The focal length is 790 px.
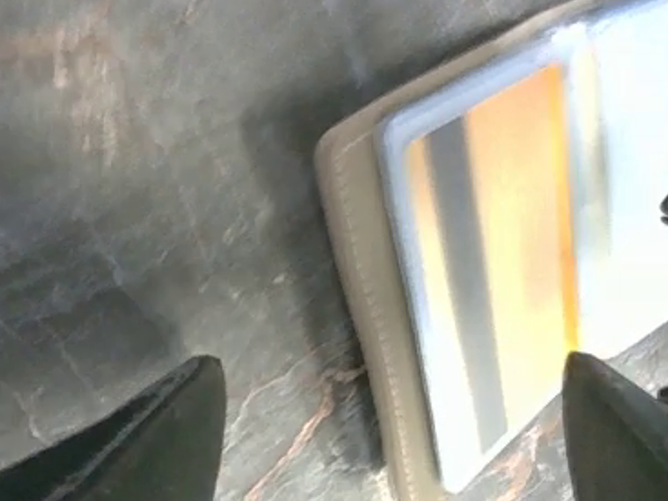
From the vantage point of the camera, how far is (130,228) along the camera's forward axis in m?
0.145

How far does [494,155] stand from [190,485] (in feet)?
0.305

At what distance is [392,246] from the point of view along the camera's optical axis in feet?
0.536

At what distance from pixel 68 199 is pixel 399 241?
63mm

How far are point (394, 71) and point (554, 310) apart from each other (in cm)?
7.6

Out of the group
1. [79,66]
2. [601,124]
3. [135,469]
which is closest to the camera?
[135,469]

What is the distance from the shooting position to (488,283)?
17.9 cm

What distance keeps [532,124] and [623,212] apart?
5.3cm

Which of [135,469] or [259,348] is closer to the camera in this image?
[135,469]

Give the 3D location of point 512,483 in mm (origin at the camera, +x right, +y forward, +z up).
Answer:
(54, 231, -70)

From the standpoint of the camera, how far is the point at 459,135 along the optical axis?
0.161 metres

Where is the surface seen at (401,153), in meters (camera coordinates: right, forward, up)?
(0.014, 0.155, 0.019)

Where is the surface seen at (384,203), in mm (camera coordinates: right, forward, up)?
(11, 159, 9)

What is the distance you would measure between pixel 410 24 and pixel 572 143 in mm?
50

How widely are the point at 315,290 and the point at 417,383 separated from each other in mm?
31

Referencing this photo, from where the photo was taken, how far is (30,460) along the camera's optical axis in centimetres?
9.7

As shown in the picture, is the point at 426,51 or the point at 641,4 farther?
the point at 641,4

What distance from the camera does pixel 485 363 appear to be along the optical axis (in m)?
0.187

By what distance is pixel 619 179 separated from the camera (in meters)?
0.205

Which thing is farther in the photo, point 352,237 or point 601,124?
point 601,124

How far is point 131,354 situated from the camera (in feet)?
0.497

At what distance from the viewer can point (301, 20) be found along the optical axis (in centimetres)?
15.5

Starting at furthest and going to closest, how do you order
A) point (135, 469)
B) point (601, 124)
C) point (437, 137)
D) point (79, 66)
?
point (601, 124) > point (437, 137) > point (79, 66) > point (135, 469)
